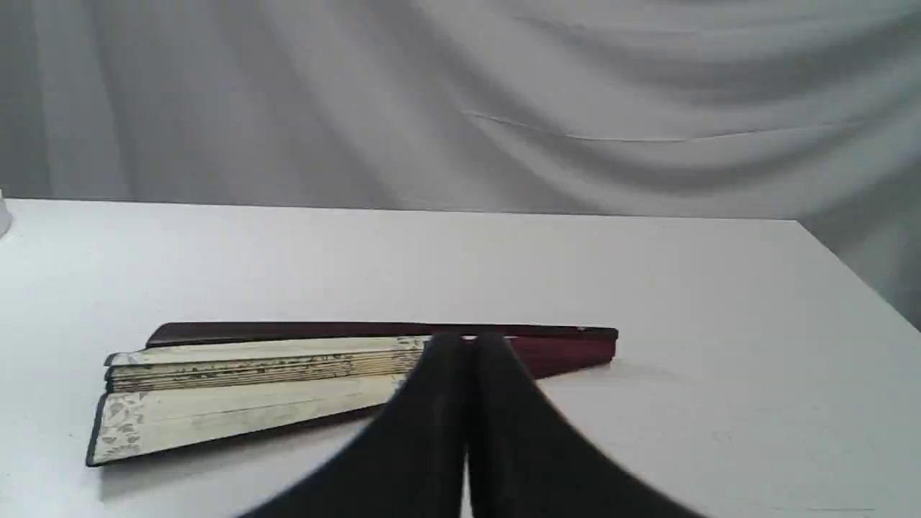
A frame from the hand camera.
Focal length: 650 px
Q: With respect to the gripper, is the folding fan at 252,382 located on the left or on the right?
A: left
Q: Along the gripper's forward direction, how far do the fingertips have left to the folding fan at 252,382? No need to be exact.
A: 11 in
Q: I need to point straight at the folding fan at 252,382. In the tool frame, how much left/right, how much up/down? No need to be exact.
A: left: 5 in and down: 7 in
